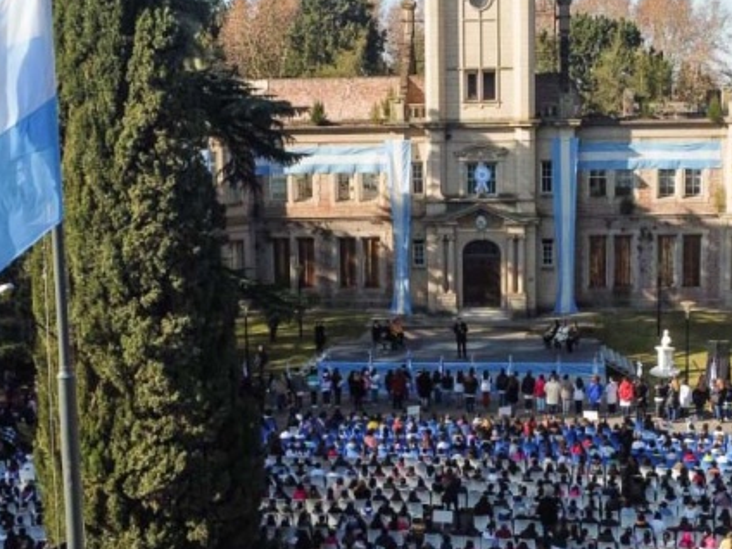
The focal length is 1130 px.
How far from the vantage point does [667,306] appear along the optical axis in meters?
51.3

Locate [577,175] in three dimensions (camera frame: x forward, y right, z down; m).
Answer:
(51.97, 9.83, -4.61)

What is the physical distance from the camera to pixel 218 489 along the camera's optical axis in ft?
61.4

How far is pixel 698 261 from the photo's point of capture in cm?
5220

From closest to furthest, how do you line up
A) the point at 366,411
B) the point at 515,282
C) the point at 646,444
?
the point at 646,444, the point at 366,411, the point at 515,282

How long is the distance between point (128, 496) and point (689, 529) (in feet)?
36.0

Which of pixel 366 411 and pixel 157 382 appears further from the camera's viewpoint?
pixel 366 411

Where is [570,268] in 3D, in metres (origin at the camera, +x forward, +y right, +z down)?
(50.67, 9.26, -0.27)

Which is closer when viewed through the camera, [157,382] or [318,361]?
[157,382]

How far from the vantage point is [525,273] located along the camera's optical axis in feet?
165

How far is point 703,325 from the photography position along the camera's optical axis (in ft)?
157

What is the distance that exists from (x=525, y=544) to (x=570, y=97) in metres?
33.7

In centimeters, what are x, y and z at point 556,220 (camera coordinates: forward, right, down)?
(5084, 866, -247)

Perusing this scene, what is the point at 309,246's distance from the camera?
55.2 metres

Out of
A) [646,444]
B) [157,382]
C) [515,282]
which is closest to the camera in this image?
[157,382]

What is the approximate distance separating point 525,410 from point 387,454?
28.6 feet

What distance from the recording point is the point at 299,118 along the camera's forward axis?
187 feet

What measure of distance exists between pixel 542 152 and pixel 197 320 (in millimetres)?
34852

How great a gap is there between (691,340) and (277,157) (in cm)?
2099

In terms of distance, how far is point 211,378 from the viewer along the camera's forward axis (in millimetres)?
18832

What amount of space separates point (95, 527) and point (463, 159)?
3484cm

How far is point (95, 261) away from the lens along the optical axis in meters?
18.0

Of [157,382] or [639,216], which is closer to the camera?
[157,382]
